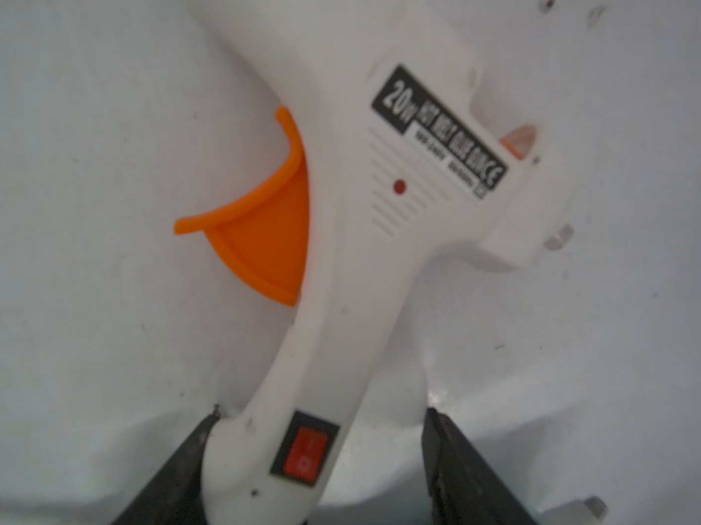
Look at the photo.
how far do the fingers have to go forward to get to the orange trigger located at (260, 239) Something like 0.8 centimeters.
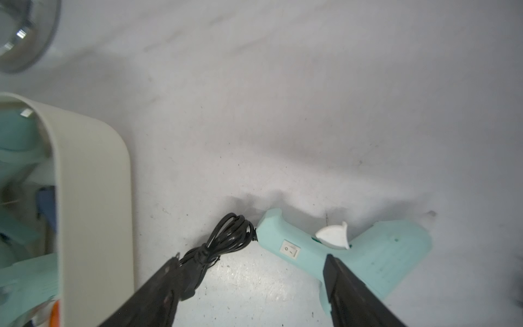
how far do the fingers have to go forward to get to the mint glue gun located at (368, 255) Something like 3.6 centimeters.
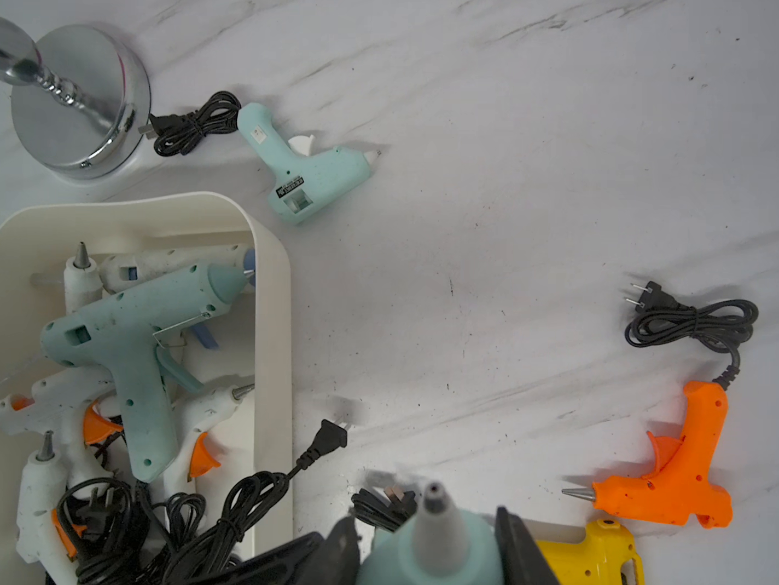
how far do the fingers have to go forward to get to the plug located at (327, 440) Something like 19.0 centimeters.
